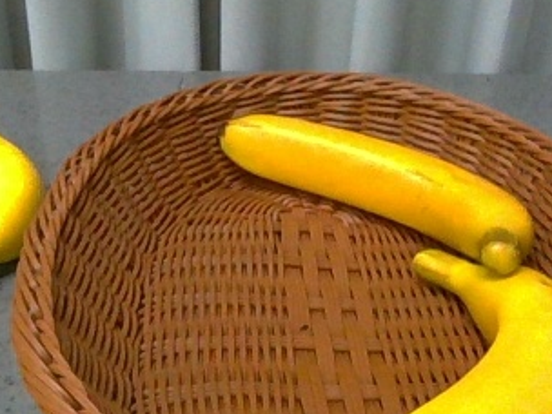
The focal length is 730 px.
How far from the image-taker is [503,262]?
0.319m

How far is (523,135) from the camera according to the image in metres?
0.392

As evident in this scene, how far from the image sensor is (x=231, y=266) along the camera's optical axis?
0.370 meters

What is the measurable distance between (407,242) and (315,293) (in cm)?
6.8

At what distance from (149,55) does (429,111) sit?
316 mm

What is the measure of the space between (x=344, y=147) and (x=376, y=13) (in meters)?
0.279

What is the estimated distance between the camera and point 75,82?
61.3cm

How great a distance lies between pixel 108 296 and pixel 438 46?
46.7 cm

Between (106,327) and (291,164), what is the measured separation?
0.508ft

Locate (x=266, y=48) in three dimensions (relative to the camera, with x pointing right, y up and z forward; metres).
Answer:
(-0.010, 0.145, 0.662)

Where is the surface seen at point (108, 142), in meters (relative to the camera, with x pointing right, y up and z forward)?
(-0.088, 0.034, 0.370)

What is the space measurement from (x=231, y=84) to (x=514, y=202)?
0.176 meters

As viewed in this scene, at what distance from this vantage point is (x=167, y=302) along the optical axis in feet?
1.117

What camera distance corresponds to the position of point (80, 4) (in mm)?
630

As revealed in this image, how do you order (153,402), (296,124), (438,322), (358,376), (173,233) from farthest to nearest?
(296,124), (173,233), (438,322), (358,376), (153,402)

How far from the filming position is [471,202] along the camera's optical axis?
1.175 ft

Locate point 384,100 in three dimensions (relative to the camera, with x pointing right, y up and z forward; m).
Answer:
(0.063, 0.063, 0.439)

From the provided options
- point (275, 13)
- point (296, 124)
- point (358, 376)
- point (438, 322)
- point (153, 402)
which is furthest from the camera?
point (275, 13)

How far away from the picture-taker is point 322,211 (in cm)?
41.8

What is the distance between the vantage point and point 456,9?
0.667 meters

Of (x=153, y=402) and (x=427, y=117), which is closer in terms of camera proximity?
(x=153, y=402)

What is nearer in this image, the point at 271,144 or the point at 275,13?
the point at 271,144

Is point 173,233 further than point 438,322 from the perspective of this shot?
Yes
